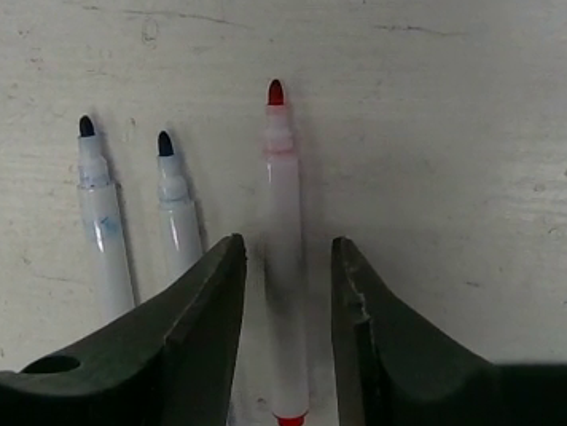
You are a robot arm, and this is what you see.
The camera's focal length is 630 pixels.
* **the spot at (287,117) camera range:** 14.2 centimeters
* **3D distance between the spot at (344,232) and the spot at (287,117):** 3.0 centimeters
* **distant one of the spot at (344,232), the spot at (80,378):** the spot at (344,232)
* **distance camera to the spot at (410,209):** 14.2 centimeters
* **measured depth of the spot at (379,104):** 13.6 centimeters
* **Euclidean the spot at (150,72)–the spot at (80,378):** 9.2 centimeters
* **camera depth of the spot at (150,72):** 14.6 centimeters
